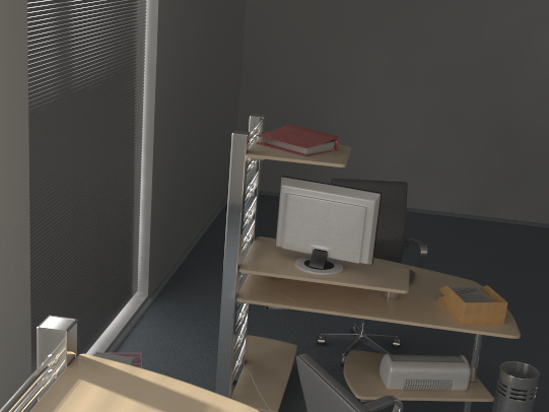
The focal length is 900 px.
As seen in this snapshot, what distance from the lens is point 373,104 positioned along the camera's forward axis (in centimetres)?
871

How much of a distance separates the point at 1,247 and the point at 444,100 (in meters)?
5.74

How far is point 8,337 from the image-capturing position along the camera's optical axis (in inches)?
152

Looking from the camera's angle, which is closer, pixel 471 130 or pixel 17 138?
pixel 17 138

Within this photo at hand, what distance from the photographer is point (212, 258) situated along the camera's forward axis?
7.17 meters

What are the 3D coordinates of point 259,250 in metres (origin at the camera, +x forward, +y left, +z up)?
(4.74, 0.08, -0.23)

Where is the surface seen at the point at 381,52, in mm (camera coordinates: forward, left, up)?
(8564, -999, 1441)

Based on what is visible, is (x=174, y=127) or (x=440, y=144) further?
(x=440, y=144)

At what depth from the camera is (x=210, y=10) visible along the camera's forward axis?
7.13 metres

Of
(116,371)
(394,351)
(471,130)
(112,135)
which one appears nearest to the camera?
(116,371)

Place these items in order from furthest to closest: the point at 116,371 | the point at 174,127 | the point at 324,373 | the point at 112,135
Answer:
1. the point at 174,127
2. the point at 112,135
3. the point at 324,373
4. the point at 116,371

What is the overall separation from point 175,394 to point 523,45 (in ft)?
23.3

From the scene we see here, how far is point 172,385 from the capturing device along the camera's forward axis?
6.62 ft

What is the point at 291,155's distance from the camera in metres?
4.30

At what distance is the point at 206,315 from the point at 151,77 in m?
1.62

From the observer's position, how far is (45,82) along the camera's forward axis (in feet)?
13.6

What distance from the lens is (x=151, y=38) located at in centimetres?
570

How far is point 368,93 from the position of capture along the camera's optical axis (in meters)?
8.69

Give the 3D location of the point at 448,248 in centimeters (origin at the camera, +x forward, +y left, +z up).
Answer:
(789, -152, -37)

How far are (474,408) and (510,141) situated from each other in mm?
4068

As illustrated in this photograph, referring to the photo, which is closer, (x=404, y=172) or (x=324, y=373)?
(x=324, y=373)

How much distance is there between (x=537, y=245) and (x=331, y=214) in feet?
14.0

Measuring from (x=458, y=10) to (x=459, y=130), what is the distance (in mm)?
1106
